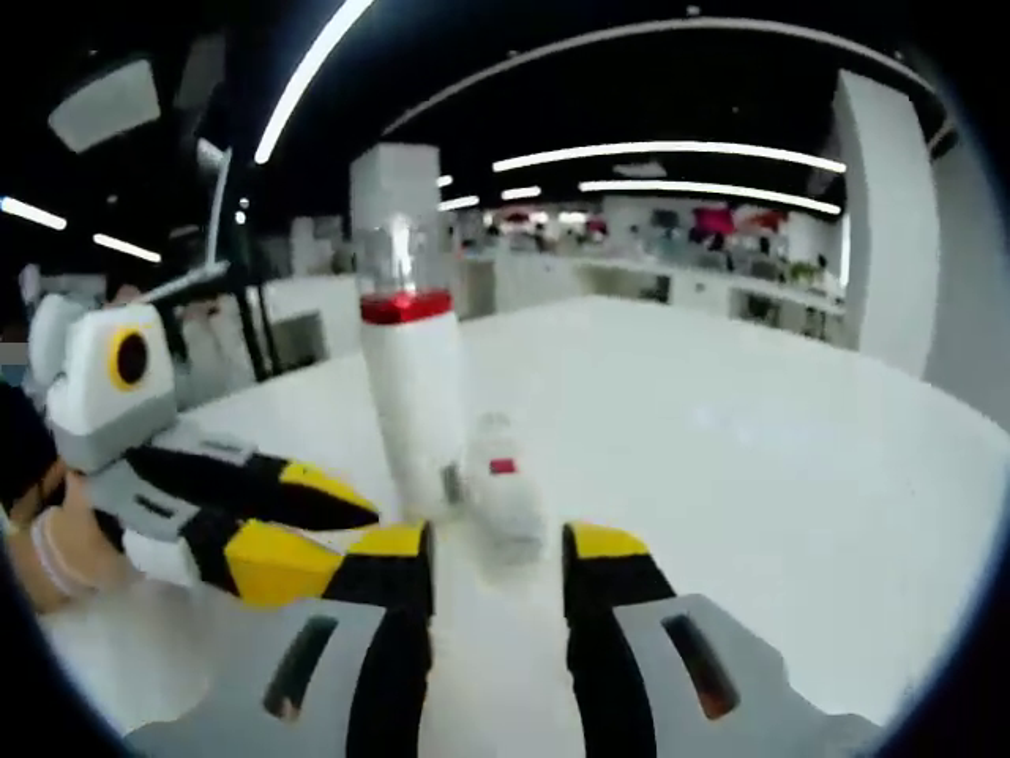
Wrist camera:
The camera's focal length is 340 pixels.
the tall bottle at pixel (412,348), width Best guess: 4 centimeters.
